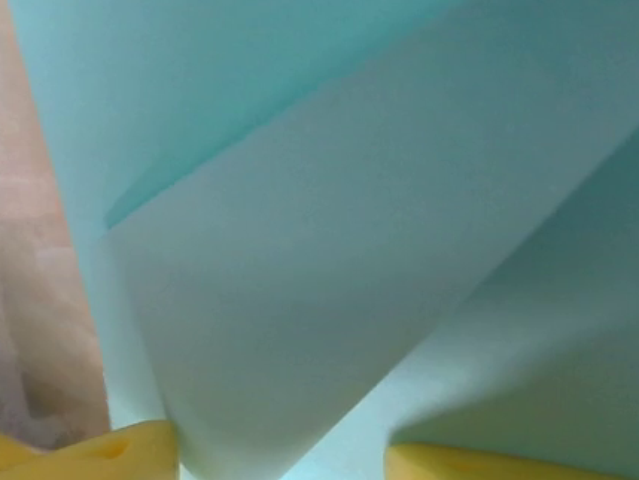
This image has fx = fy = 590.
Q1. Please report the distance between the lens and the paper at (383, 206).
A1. 63mm

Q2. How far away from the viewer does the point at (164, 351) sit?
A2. 95mm

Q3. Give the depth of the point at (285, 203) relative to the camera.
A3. 68mm

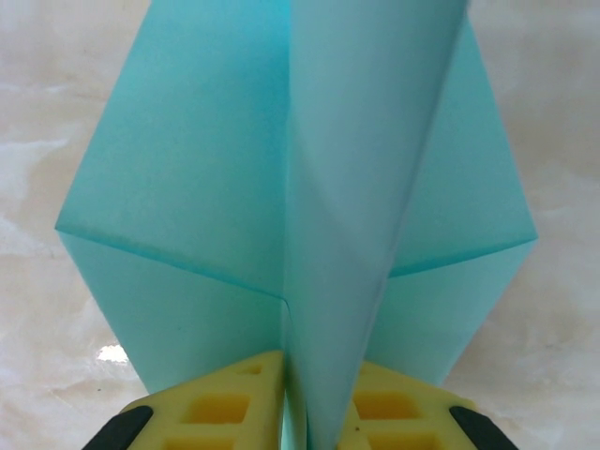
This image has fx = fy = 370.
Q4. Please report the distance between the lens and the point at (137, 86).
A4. 86mm

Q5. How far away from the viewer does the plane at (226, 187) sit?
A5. 89mm

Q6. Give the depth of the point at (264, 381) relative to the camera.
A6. 73mm

